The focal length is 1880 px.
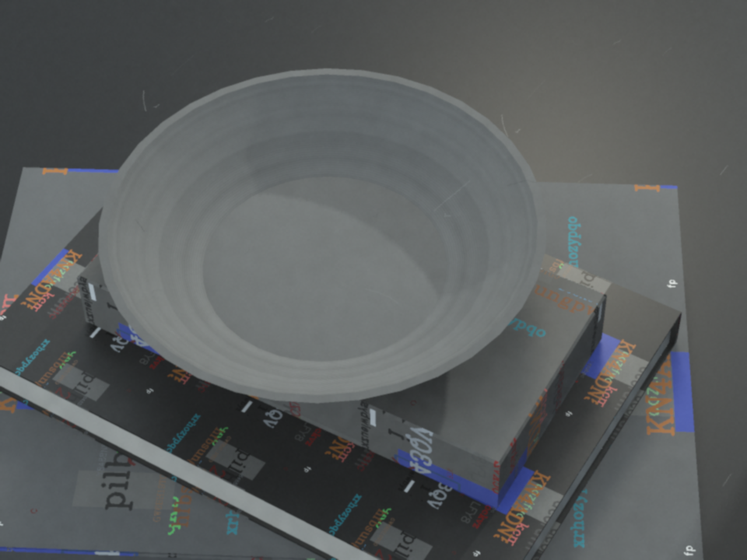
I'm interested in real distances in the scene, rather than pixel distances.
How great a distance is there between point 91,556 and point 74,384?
0.06 m

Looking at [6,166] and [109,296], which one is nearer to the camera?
[109,296]

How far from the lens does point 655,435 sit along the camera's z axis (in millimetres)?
634

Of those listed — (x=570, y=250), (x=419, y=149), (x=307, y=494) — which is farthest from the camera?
(x=570, y=250)

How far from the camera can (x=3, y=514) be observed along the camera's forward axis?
2.027ft

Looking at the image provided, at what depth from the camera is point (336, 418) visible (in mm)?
607

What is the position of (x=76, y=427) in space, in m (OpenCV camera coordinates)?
(-0.101, 0.050, 0.639)

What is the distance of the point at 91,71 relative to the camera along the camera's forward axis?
31.27 inches

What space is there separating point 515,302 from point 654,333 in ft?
0.25

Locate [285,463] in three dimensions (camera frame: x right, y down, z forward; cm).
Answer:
(-2.9, 6.0, 60.8)

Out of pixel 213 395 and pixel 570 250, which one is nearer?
pixel 213 395

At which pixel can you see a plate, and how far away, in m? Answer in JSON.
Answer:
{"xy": [322, 236], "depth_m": 0.633}

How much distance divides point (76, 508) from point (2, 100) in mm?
230

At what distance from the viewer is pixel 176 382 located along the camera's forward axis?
630 millimetres

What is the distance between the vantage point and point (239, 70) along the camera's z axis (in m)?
0.79

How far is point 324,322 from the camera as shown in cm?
60.9

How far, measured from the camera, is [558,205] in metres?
0.70

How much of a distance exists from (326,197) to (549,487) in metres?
0.13
